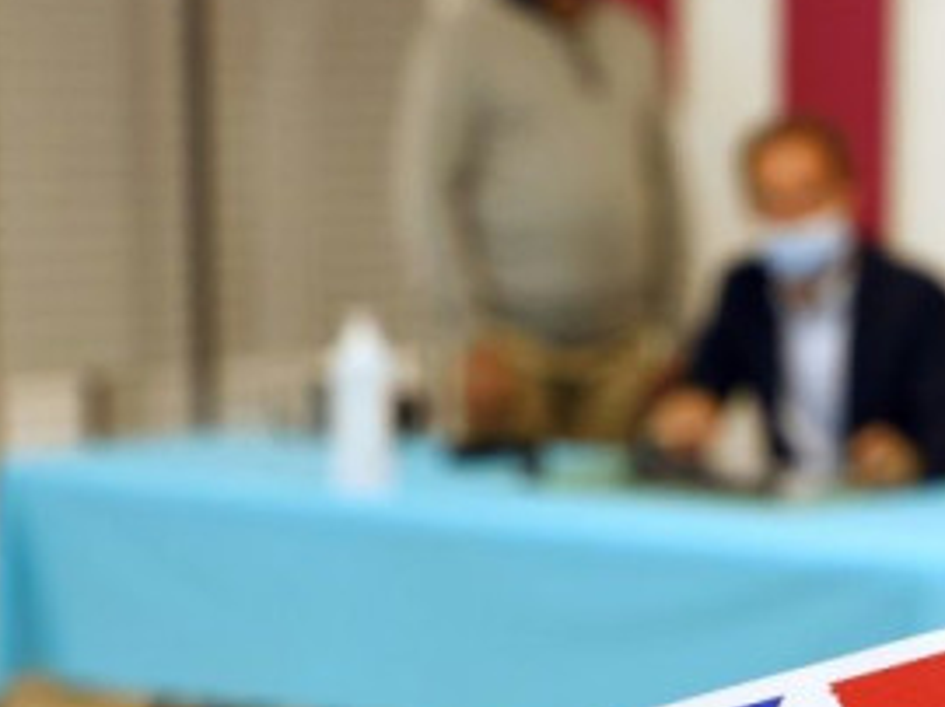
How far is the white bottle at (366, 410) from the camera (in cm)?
516.4
